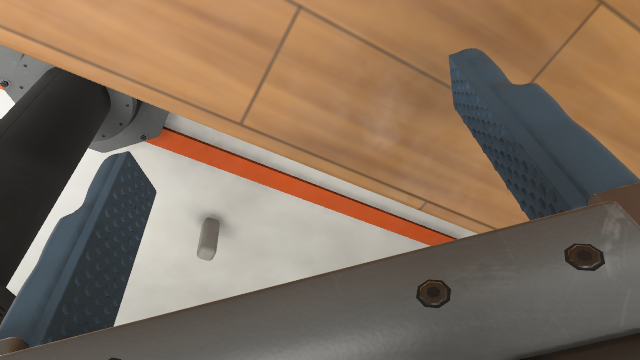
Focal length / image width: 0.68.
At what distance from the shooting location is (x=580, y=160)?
0.090 meters

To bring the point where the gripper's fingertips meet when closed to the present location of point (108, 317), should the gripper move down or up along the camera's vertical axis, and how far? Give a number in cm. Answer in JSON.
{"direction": "down", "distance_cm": 5.5}

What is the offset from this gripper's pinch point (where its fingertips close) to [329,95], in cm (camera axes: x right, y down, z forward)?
(1.9, -5.9, 24.9)

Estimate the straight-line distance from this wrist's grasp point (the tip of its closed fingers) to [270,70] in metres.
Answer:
0.244

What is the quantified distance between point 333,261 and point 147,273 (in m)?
0.748

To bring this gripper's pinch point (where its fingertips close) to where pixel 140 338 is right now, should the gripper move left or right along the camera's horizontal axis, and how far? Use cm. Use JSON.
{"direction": "left", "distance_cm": 1.9}

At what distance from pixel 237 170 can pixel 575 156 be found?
1428 millimetres

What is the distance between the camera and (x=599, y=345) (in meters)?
0.052

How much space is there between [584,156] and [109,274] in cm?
12.1

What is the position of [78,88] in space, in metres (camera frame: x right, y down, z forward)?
(-0.566, -0.214, 1.037)

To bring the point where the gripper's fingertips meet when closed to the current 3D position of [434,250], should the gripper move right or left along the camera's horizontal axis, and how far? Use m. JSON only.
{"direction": "right", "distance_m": 0.027}

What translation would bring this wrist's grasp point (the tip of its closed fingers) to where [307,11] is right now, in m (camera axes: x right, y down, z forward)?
(0.000, -0.117, 0.202)

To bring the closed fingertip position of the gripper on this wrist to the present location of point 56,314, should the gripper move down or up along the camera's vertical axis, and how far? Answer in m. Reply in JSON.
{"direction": "down", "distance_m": 0.049}

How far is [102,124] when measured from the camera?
47.08 inches

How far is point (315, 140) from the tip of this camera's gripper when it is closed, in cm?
27.8

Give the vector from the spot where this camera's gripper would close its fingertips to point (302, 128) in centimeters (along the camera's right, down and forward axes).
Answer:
(-0.7, -3.1, 26.8)

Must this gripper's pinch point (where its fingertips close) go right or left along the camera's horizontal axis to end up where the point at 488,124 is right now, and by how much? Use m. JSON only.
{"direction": "right", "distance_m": 0.055}

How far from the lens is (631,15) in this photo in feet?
1.248

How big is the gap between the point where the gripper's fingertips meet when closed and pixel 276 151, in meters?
0.284

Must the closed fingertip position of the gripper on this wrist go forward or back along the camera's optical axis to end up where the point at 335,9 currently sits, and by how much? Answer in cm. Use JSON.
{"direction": "forward", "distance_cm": 20.3}
